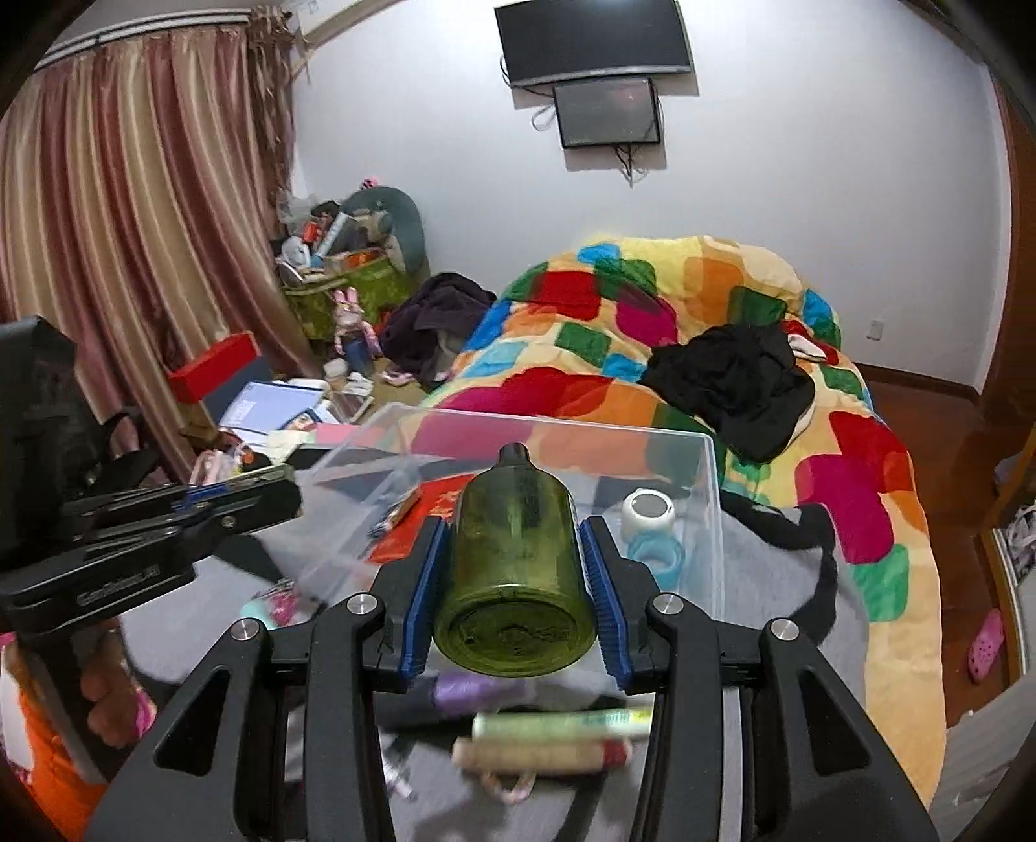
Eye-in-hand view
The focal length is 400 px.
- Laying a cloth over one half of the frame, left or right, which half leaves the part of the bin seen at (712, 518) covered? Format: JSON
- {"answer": "right"}
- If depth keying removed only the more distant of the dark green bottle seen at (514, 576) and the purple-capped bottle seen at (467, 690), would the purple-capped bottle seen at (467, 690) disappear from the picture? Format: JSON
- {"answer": "yes"}
